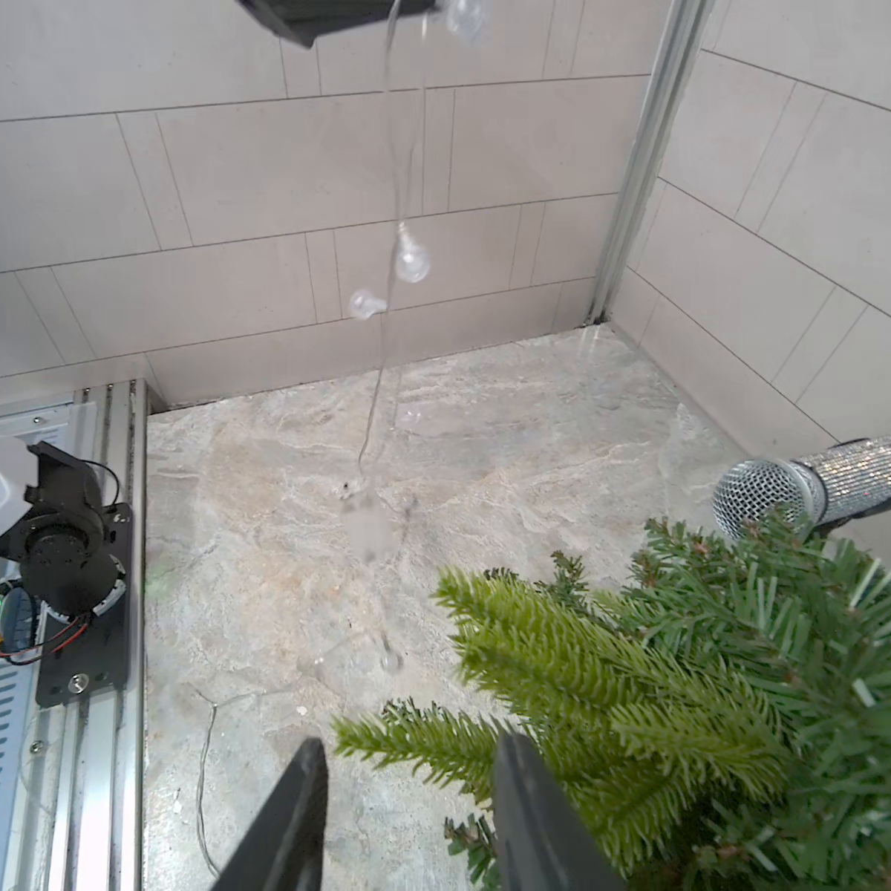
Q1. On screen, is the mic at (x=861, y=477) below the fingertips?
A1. no

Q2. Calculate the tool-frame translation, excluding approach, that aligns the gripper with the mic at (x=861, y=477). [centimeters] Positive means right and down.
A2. 25.4, 4.1

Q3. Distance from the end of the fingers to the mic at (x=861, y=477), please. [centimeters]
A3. 32.1

